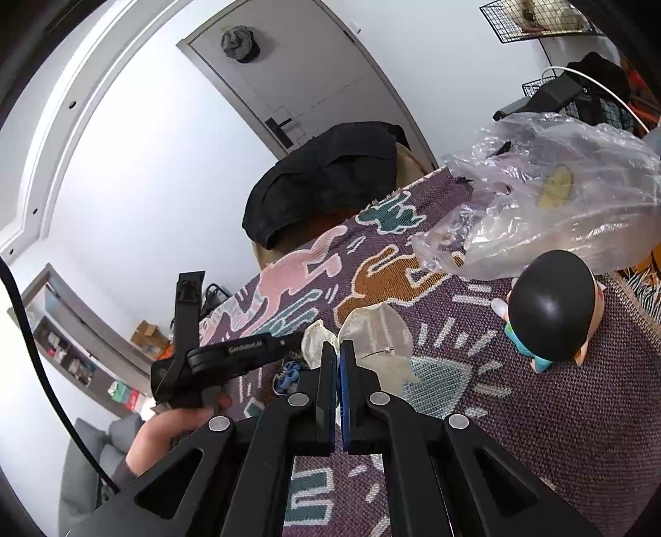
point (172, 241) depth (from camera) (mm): 1697
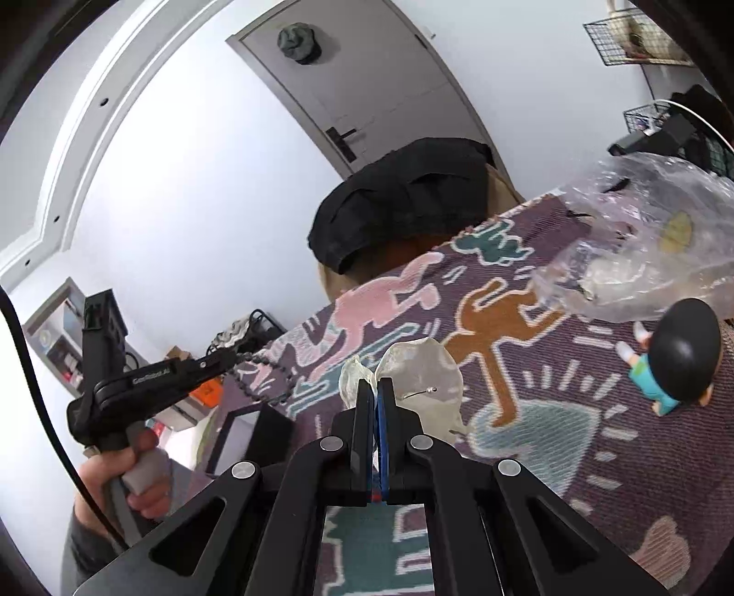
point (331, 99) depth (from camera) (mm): 1217
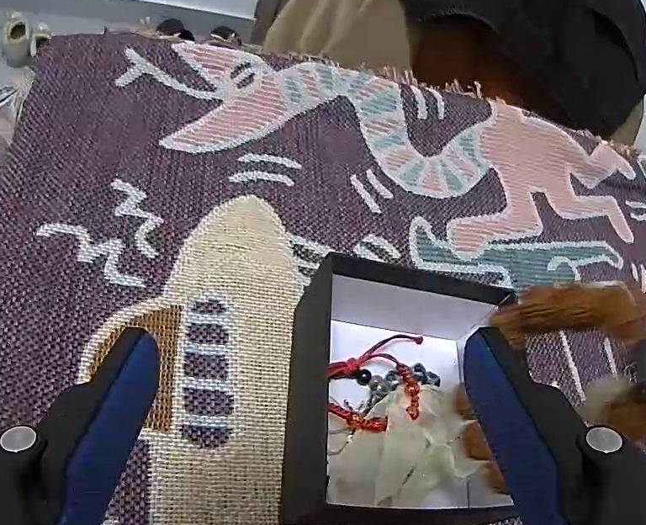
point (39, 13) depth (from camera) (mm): 1435
